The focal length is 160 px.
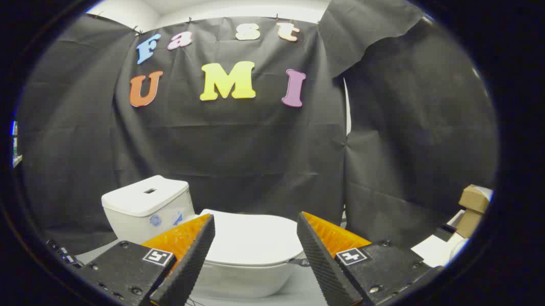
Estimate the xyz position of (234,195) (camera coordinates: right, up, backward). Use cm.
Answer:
(-27.9, -36.2, -116.0)

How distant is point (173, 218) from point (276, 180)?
81.3cm

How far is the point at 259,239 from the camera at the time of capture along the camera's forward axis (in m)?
0.49

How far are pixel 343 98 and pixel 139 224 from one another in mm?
1263

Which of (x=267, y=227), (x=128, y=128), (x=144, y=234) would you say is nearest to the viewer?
(x=144, y=234)

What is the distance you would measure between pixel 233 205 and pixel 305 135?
2.632ft

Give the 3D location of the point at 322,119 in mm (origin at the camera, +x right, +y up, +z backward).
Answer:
(349, 262, -1069)

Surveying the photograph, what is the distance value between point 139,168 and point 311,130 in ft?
4.58

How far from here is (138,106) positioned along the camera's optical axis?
3.028 ft

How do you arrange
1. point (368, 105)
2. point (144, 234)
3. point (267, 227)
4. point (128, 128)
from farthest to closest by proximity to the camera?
1. point (128, 128)
2. point (368, 105)
3. point (267, 227)
4. point (144, 234)

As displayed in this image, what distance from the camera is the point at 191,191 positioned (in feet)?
3.69

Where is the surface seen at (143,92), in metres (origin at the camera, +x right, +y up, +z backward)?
(-1.012, 0.557, -0.913)

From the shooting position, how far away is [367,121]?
2.673 ft

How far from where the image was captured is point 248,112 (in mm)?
1065

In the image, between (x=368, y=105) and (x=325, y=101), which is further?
(x=325, y=101)

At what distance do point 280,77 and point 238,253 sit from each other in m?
1.16

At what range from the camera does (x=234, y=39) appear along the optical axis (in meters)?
0.96

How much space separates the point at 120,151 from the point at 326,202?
1713mm

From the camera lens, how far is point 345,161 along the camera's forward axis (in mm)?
1051

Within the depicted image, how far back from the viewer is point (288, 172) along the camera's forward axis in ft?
3.84

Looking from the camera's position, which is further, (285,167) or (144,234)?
(285,167)

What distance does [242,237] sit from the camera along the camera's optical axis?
0.50 meters

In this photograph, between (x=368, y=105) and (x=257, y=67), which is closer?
(x=368, y=105)
